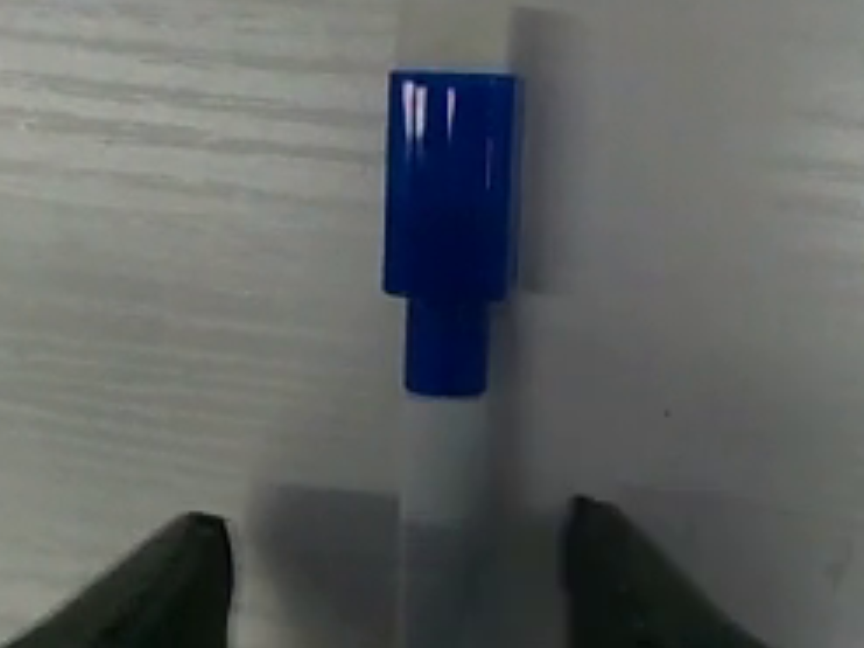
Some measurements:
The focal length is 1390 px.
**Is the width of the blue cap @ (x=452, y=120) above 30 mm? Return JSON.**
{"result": false}

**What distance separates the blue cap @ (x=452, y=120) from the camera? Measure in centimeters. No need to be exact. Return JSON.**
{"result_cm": 14}

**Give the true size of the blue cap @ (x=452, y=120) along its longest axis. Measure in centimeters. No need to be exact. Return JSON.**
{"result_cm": 3}

